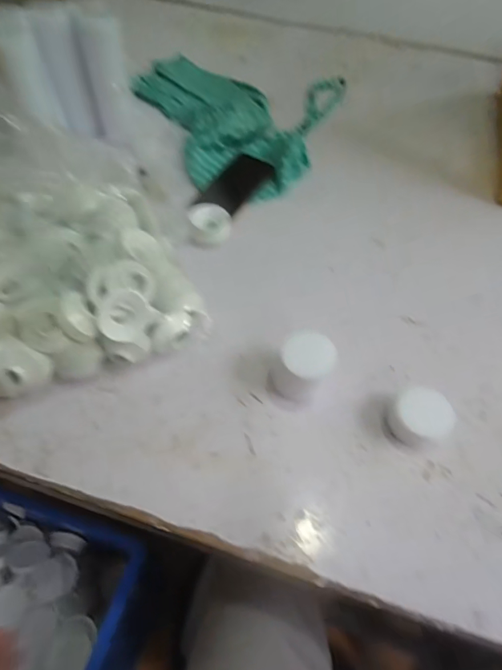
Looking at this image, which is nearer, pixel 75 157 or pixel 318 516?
pixel 318 516

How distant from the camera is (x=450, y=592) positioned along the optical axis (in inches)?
15.65

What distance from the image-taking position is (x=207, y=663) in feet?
1.585

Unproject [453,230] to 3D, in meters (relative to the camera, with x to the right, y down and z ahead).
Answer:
(0.315, -0.162, 0.658)

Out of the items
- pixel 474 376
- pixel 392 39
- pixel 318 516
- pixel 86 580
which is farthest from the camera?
pixel 392 39

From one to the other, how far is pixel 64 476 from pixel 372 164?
2.232 feet

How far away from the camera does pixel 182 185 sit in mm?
692

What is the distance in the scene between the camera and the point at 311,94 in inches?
35.38

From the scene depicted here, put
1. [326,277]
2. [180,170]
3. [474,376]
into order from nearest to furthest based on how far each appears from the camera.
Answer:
1. [474,376]
2. [326,277]
3. [180,170]

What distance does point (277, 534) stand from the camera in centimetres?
41.7

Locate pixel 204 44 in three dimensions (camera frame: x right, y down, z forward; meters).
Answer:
(-0.109, -0.684, 0.996)

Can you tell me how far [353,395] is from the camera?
20.16 inches

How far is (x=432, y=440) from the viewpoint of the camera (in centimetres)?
47.4

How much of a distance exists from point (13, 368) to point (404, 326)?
1.566 feet

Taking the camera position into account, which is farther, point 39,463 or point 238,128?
point 238,128

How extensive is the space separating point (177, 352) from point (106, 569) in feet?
1.969

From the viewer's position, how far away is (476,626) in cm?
38.2

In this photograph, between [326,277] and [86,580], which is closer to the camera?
[326,277]

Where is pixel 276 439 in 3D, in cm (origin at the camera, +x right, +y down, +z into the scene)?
(2.9, 11.8, 47.5)

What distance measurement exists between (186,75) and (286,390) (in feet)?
2.482

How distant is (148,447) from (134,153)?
1.641 ft

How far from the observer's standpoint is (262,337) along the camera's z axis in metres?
0.549

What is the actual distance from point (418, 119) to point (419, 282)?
0.490 m
